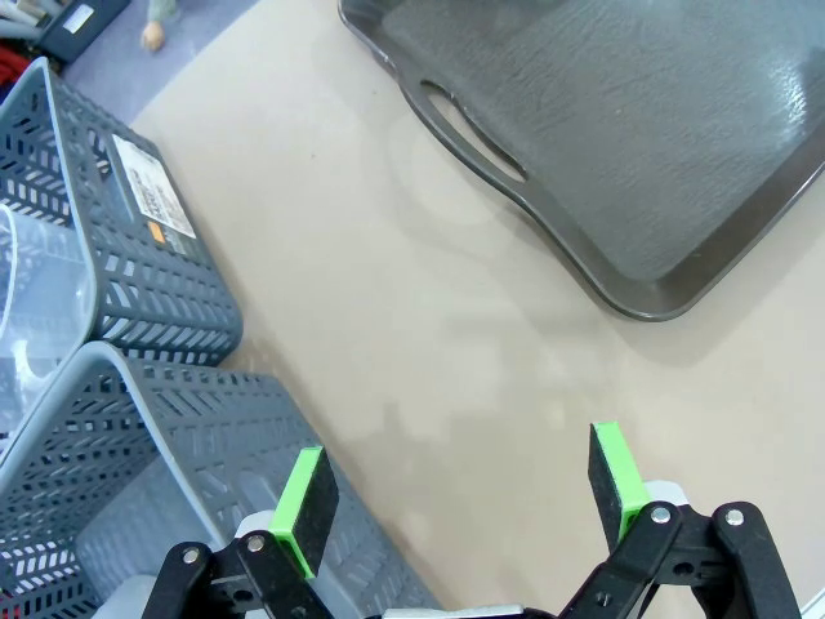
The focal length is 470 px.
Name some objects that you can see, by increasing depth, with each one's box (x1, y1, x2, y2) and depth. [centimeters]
1. gray plastic basket: [0, 59, 242, 365], 20.4 cm
2. dark gray tray: [339, 0, 825, 320], 22.6 cm
3. gray plastic basket: [0, 342, 437, 619], 25.0 cm

